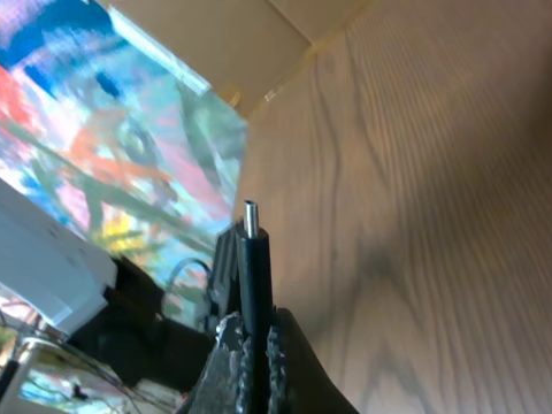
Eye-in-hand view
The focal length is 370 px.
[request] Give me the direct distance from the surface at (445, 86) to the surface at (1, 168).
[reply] The vector from the surface at (445, 86) to the surface at (1, 168) has a length of 111.8 cm.
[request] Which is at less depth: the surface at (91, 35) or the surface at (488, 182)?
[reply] Comparing the surface at (91, 35) with the surface at (488, 182), the nearer to the camera is the surface at (488, 182).
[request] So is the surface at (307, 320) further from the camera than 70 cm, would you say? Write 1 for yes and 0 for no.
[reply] 0
